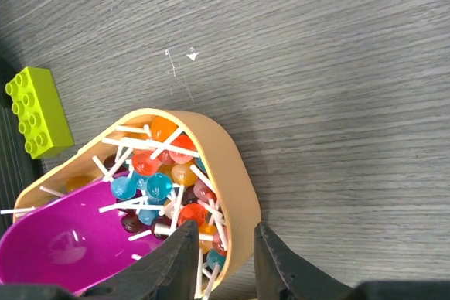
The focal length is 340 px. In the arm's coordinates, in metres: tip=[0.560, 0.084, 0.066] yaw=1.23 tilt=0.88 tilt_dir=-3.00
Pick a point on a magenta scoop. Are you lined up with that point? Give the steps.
Magenta scoop: at (66, 247)
Where the gripper would land, going straight down: (231, 227)
Offset right in the picture ≈ -0.115 m
Offset up in the picture ≈ -0.025 m
Picture right, in the arm's axes = (cos(yaw), sin(yaw)) = (cos(1.23), sin(1.23)) = (0.334, 0.942)
Picture up, in the arm's axes = (-sin(yaw), cos(yaw)) = (-0.942, 0.334)
Move = offset right × picture right + offset up × picture up = -0.115 × (0.334, 0.942) + (-0.025) × (-0.942, 0.334) = (-0.015, -0.117) m
New position = tip + move = (0.560, 0.084) + (-0.015, -0.117) = (0.545, -0.033) m
Distance to move = √((-0.015)² + (-0.117)²) = 0.118 m
Lined up (within 0.02 m)? 0.118 ≥ 0.02, so no
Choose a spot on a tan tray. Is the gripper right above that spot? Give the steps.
Tan tray: at (214, 143)
Where the gripper would land, going straight down: (231, 227)
Offset right in the picture ≈ -0.014 m
Offset up in the picture ≈ 0.039 m
Picture right, in the arm's axes = (cos(yaw), sin(yaw)) = (cos(1.23), sin(1.23)) = (0.334, 0.942)
Picture up, in the arm's axes = (-sin(yaw), cos(yaw)) = (-0.942, 0.334)
Move = offset right × picture right + offset up × picture up = -0.014 × (0.334, 0.942) + 0.039 × (-0.942, 0.334) = (-0.041, 0.000) m
New position = tip + move = (0.560, 0.084) + (-0.041, 0.000) = (0.519, 0.084) m
Distance to move = √((-0.041)² + 0.000²) = 0.041 m
Lined up (within 0.02 m)? 0.041 ≥ 0.02, so no
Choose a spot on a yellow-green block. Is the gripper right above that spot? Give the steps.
Yellow-green block: at (43, 127)
Where the gripper would land, going straight down: (231, 227)
Offset right in the picture ≈ -0.175 m
Offset up in the picture ≈ 0.053 m
Picture right, in the arm's axes = (cos(yaw), sin(yaw)) = (cos(1.23), sin(1.23)) = (0.334, 0.942)
Picture up, in the arm's axes = (-sin(yaw), cos(yaw)) = (-0.942, 0.334)
Move = offset right × picture right + offset up × picture up = -0.175 × (0.334, 0.942) + 0.053 × (-0.942, 0.334) = (-0.108, -0.147) m
New position = tip + move = (0.560, 0.084) + (-0.108, -0.147) = (0.452, -0.063) m
Distance to move = √((-0.108)² + (-0.147)²) = 0.182 m
Lined up (within 0.02 m)? 0.182 ≥ 0.02, so no
